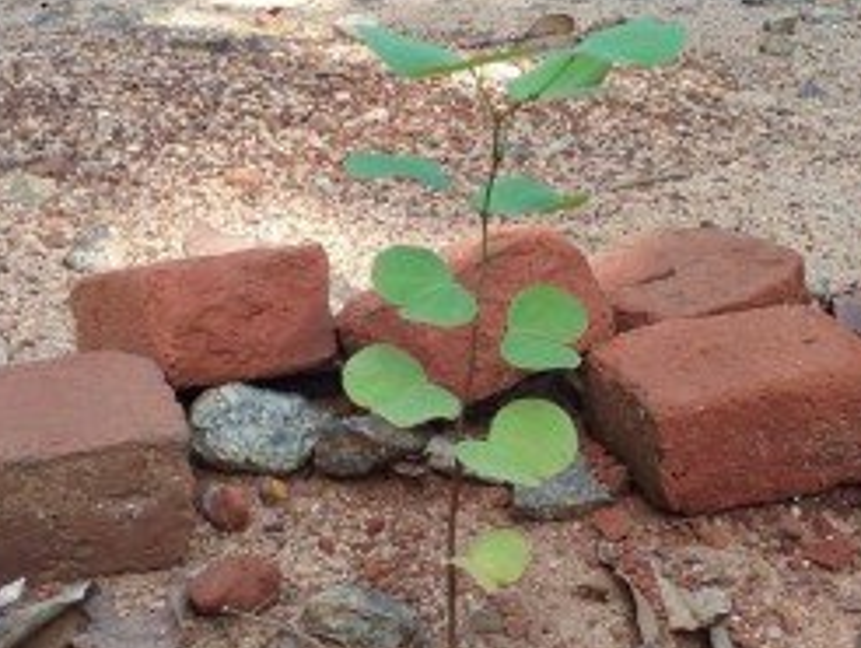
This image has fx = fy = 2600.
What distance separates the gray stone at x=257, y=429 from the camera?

1.41 m

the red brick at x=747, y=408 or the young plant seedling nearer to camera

The young plant seedling

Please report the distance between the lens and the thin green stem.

1.21 m

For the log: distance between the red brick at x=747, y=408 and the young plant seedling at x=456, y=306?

0.26 m

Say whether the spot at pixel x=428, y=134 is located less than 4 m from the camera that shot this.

Yes

